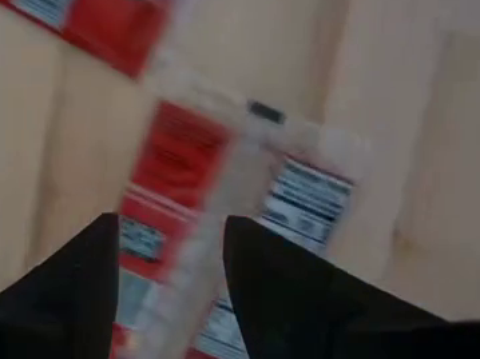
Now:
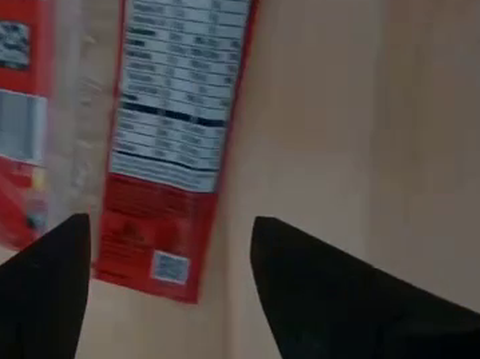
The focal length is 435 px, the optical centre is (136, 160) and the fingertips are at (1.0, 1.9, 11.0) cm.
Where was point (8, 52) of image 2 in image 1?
[142, 247]
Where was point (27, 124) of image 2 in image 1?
[139, 300]
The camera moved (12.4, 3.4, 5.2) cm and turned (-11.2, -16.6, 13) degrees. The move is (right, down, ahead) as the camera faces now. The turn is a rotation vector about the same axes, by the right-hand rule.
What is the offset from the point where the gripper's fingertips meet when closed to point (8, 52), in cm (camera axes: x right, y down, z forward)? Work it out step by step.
Match in image 1: (142, 247)
Lens distortion: small
With the camera's turn undone = (142, 247) rotated by (11.2, 16.6, -13) degrees = (281, 145)
Parallax in x = 281 - 8 = 273 px
Pixels from centre = 281 - 136 = 145 px
Depth = (focal length · move right - pixels from centre · move ahead) / parallax = (435 · 12.4 - 145 · 5.2) / 273 = (5394 - 754) / 273 = 4640 / 273 = 17.0 cm
Right of the camera = (x - centre x) · depth / focal length = (8 - 136) · 17.0 / 435 = -5.0 cm
Down from the camera = (y - centre y) · depth / focal length = (52 - 160) · 17.0 / 435 = -4.2 cm
Offset = (right, down, depth) - fingertips = (-5.0, -4.2, 17.0) - (1.0, 1.9, 11.0) = (-6.0, -6.1, 6.0) cm
Is that point where the fingertips would close? no
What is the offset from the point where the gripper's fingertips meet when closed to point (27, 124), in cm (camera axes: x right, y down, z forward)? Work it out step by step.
Match in image 1: (139, 300)
Lens distortion: small
With the camera's turn undone = (139, 300) rotated by (11.2, 16.6, -13) degrees = (288, 197)
Parallax in x = 288 - 27 = 261 px
Pixels from centre = 288 - 136 = 152 px
Depth = (focal length · move right - pixels from centre · move ahead) / parallax = (435 · 12.4 - 152 · 5.2) / 261 = (5394 - 790.4) / 261 = 4603.6 / 261 = 17.6 cm
Right of the camera = (x - centre x) · depth / focal length = (27 - 136) · 17.6 / 435 = -4.4 cm
Down from the camera = (y - centre y) · depth / focal length = (124 - 160) · 17.6 / 435 = -1.5 cm
Offset = (right, down, depth) - fingertips = (-4.4, -1.5, 17.6) - (1.0, 1.9, 11.0) = (-5.4, -3.4, 6.6) cm
Is that point where the fingertips would close? no
